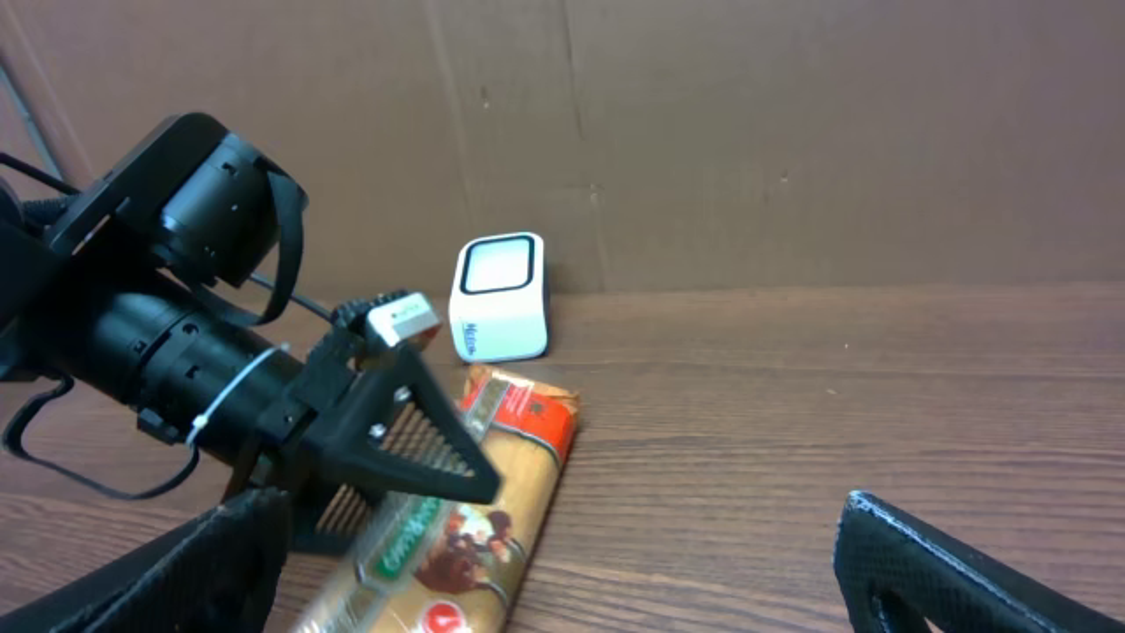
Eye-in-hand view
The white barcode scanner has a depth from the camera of 531 mm.
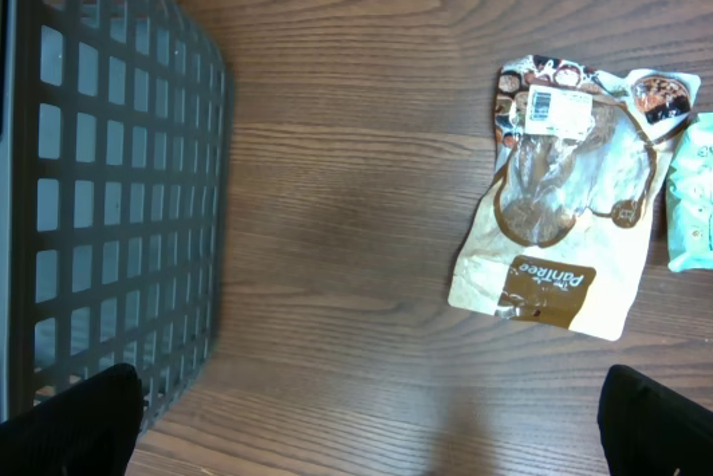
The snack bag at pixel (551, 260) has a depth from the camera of 371 mm.
